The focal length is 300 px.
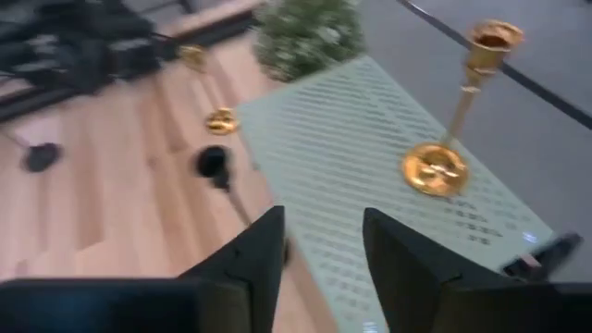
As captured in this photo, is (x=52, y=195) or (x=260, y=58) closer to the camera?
(x=260, y=58)

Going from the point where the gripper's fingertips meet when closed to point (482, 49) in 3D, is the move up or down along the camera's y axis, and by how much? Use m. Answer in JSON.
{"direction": "up", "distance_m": 0.095}

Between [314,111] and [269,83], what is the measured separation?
28.3 centimetres

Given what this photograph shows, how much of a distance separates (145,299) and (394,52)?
78.01 inches

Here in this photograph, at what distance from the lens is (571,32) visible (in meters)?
1.757

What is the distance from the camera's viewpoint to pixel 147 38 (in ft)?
2.193

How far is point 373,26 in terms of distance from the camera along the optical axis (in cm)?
193.7

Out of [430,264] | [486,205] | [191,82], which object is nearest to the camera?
[430,264]

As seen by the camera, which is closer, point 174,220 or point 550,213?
point 174,220

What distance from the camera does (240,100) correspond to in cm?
60.8

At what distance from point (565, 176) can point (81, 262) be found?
168.1 cm

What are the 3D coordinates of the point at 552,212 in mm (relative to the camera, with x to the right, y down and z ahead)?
(1018, 174, 1181)

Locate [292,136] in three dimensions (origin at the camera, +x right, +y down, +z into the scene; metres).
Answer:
(-0.004, -0.038, 0.358)

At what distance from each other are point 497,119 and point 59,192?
1.716m

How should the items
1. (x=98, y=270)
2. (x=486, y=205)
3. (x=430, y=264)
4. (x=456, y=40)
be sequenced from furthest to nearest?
(x=456, y=40), (x=98, y=270), (x=486, y=205), (x=430, y=264)

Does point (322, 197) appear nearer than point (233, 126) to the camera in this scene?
Yes

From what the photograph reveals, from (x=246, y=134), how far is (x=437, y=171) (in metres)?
0.219

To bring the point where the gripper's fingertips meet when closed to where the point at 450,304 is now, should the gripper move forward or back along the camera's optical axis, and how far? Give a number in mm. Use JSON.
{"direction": "back", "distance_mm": 54}

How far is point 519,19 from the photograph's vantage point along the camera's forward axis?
1.870 metres

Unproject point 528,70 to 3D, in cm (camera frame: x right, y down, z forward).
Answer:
(127.0, -53.5, 162.6)

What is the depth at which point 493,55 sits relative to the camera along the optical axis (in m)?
0.193

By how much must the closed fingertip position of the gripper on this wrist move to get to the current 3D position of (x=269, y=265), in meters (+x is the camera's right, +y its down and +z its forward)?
(-0.017, 0.006, -0.032)

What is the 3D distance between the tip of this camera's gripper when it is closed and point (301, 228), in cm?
18.5

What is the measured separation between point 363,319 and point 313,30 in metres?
0.368

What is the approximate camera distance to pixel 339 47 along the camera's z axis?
0.433 meters

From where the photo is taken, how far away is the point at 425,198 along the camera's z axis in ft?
0.965

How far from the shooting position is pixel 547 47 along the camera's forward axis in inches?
67.35
